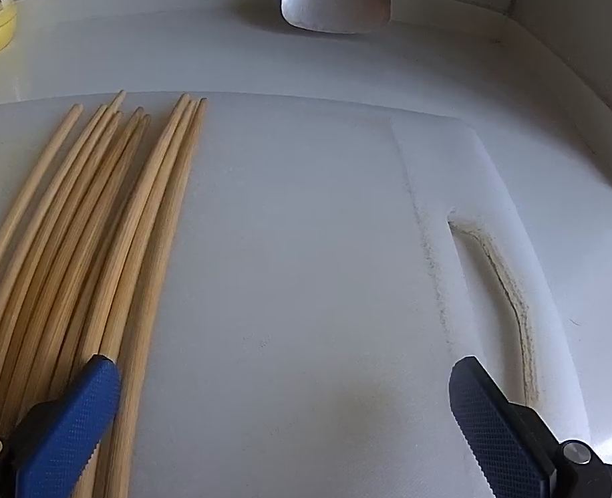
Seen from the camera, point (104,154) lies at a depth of 7in.
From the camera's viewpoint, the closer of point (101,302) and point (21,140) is point (101,302).
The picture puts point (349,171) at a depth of 8in.
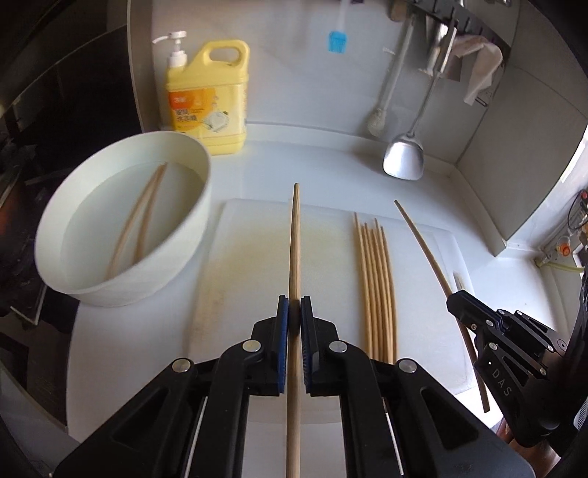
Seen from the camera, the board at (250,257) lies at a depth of 10in.
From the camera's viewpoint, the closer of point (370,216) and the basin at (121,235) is the basin at (121,235).
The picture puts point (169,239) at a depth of 7in.
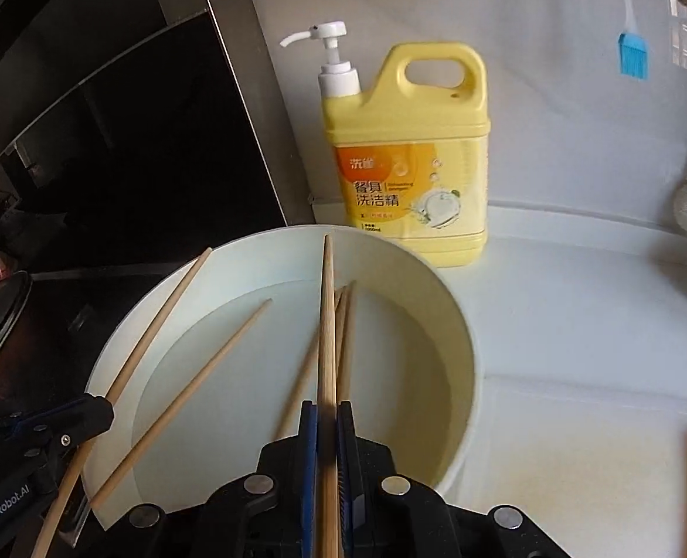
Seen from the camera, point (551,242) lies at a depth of 15in.
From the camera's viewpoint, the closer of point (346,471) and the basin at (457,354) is point (346,471).
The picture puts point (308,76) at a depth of 13in.
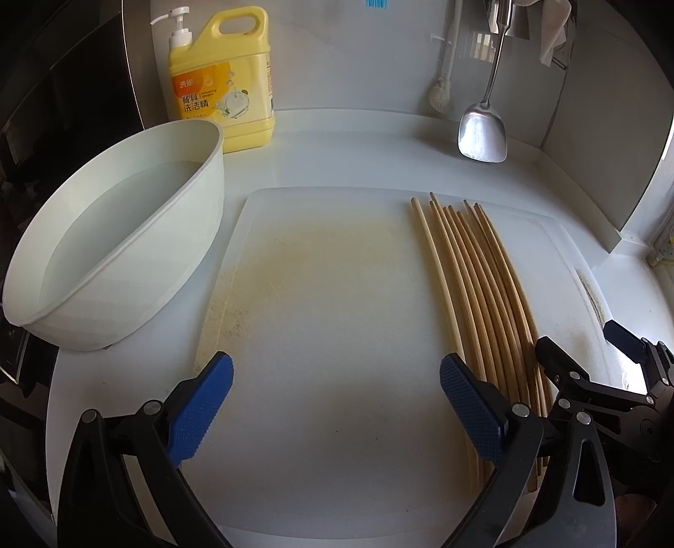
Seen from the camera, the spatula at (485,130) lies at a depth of 12in.
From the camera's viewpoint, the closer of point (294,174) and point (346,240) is point (346,240).
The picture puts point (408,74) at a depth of 12in.
